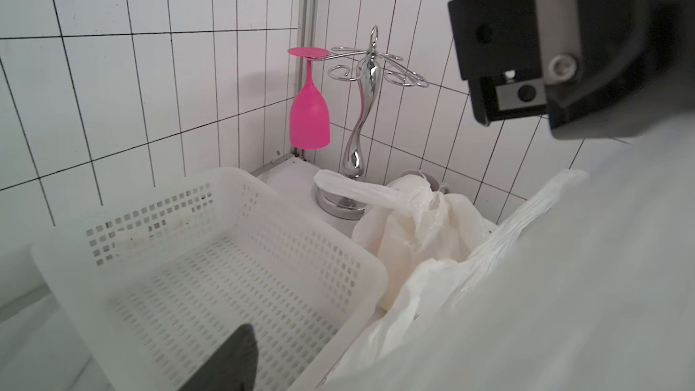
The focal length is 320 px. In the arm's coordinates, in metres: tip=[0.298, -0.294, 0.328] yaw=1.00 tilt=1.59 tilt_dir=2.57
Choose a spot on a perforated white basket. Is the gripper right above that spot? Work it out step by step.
Perforated white basket: at (216, 287)
Where the gripper would land: below the image
Gap right in the image ≈ -0.167 m
Gap up in the image ≈ 0.267 m
Image right, in the arm's axes = (cos(yaw), sin(yaw)) = (cos(1.00), sin(1.00)) = (0.540, 0.841)
Image up, in the arm's axes = (-sin(yaw), cos(yaw)) = (-0.841, 0.540)
Move = gap right × image right + gap up × image up = -0.167 × (0.540, 0.841) + 0.267 × (-0.841, 0.540) = (-0.315, 0.004) m
Target = tip + move = (0.298, -0.294) + (-0.315, 0.004) = (-0.017, -0.290) m
Distance to move = √((-0.315)² + 0.004²) = 0.315 m
Lined up (within 0.02 m)? 0.315 ≥ 0.02, so no
